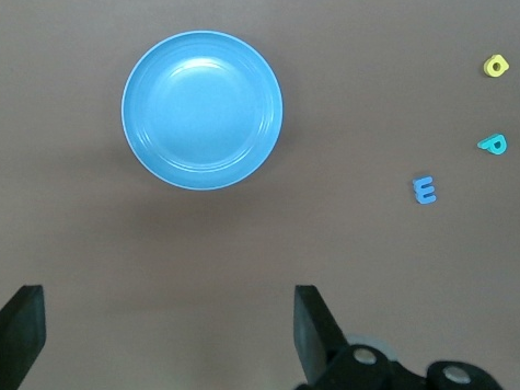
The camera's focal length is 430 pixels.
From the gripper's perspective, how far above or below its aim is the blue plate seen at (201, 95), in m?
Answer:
0.077 meters up.
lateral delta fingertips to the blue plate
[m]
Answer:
0.016 meters to the right.
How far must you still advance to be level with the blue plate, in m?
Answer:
0.382 meters.
